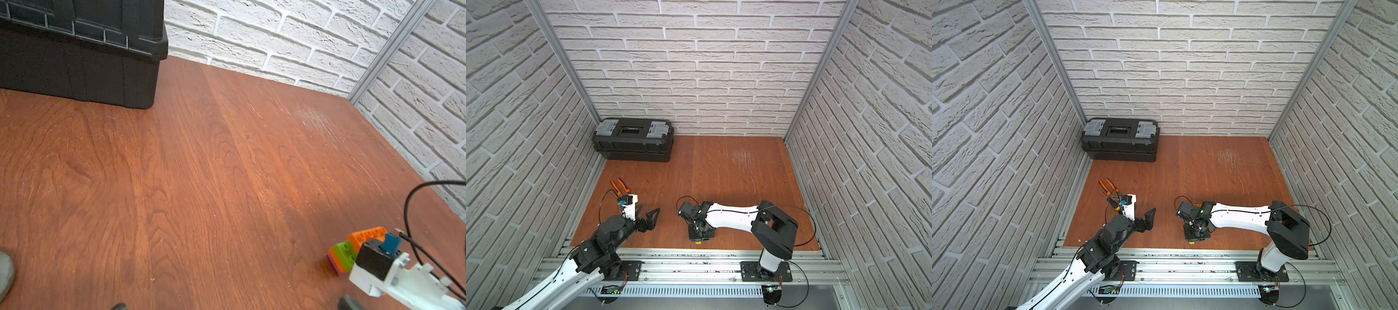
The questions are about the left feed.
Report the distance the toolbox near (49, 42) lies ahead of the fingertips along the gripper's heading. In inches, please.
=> 10in.
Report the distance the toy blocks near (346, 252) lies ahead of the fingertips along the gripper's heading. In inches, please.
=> 6in.
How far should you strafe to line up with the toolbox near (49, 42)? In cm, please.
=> 24cm to the left.
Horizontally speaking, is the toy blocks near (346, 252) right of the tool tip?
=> Yep.
